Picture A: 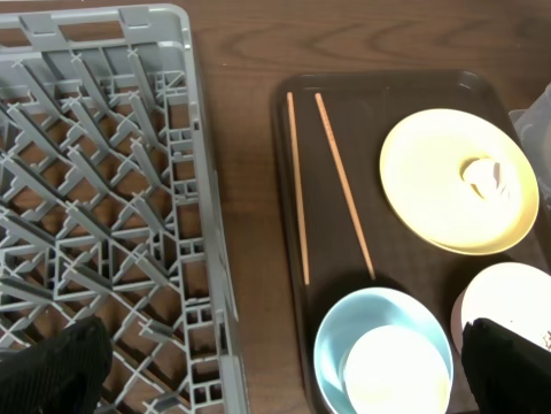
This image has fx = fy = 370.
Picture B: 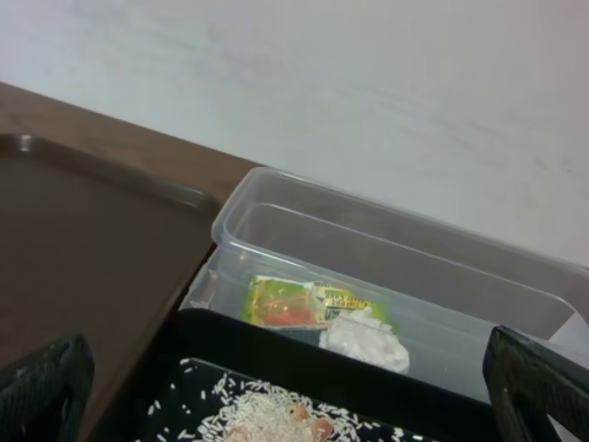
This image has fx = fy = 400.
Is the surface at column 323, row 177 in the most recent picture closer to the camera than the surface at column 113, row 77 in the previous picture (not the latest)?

No

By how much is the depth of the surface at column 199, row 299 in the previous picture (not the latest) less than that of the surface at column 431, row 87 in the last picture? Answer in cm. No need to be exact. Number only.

19

